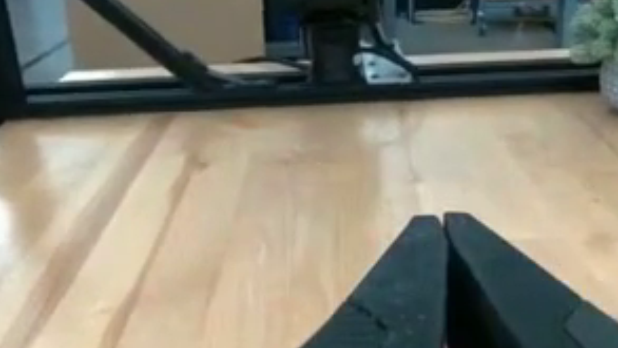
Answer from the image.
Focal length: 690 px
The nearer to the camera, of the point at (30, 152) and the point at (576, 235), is the point at (576, 235).
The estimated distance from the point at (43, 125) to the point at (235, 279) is 16 in.
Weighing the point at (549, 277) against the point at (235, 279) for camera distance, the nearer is the point at (549, 277).
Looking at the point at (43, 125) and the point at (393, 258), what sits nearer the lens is the point at (393, 258).
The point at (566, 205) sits 20 in from the camera.
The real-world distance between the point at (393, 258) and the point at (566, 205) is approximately 18 in.
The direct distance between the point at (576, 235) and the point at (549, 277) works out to 16 in.
